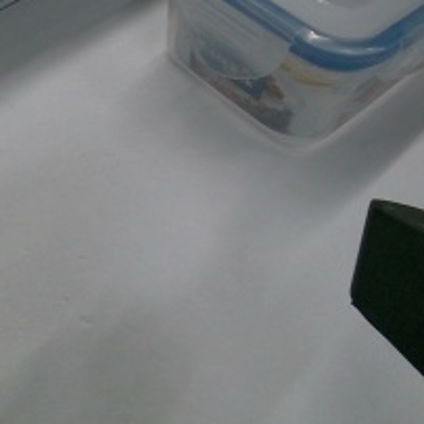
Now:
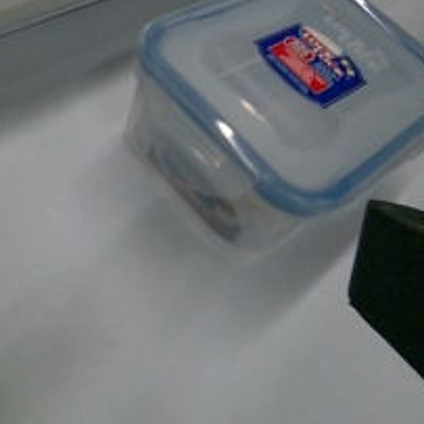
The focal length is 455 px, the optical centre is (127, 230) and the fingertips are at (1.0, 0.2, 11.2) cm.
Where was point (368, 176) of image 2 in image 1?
out of view
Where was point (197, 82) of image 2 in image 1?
out of view
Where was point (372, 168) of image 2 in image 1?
out of view
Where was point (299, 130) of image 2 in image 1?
out of view
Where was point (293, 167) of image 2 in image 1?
[339, 24]
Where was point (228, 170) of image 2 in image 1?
[262, 39]
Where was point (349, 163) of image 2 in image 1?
[402, 11]
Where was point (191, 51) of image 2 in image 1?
out of view
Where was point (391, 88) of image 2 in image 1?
out of view
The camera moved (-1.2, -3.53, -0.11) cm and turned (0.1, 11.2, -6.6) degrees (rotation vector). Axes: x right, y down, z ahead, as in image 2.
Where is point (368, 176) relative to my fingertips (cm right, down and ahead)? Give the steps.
In image 1: out of view, so can't triangulate
Depth by eye ≈ 15.1 cm
Right of the camera = (x − centre x) × depth ÷ focal length = (368 − 127) × 15.1 ÷ 455 = 8.0 cm
Down from the camera = (y − centre y) × depth ÷ focal length = (176 − 230) × 15.1 ÷ 455 = -1.8 cm
From the fingertips = (right, down, depth) − fingertips = (8.0, -1.8, 15.1) − (1.0, 0.2, 11.2) = (7.0, -2.0, 3.9) cm
If I closed now, would that point be between the fingertips? no
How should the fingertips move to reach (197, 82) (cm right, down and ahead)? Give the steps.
In image 1: out of view, so can't triangulate
Depth by eye ≈ 15.1 cm
Right of the camera = (x − centre x) × depth ÷ focal length = (197 − 127) × 15.1 ÷ 455 = 2.3 cm
Down from the camera = (y − centre y) × depth ÷ focal length = (82 − 230) × 15.1 ÷ 455 = -4.9 cm
From the fingertips = (right, down, depth) − fingertips = (2.3, -4.9, 15.1) − (1.0, 0.2, 11.2) = (1.3, -5.1, 3.9) cm
If I closed now, would that point be between the fingertips? no
